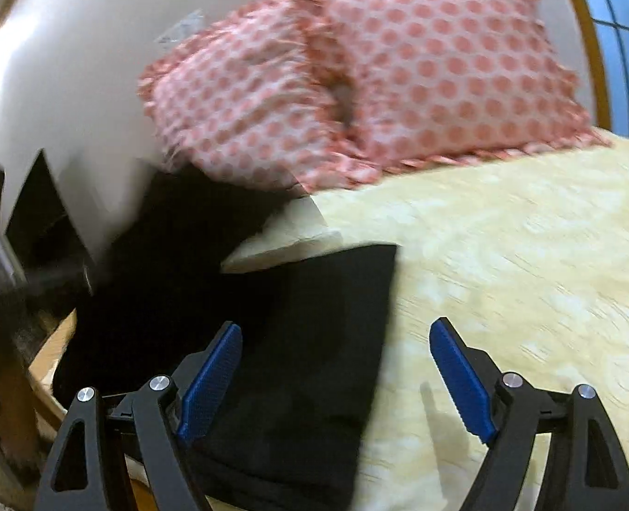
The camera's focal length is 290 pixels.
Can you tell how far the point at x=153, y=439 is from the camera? 5.0 cm.
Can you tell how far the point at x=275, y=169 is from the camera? 49.2 cm.
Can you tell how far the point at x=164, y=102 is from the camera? 52.7 cm.
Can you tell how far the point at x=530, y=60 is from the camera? 26.3 cm.
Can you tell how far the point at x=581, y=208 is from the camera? 18.5 cm.
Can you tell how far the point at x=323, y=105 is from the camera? 47.3 cm.
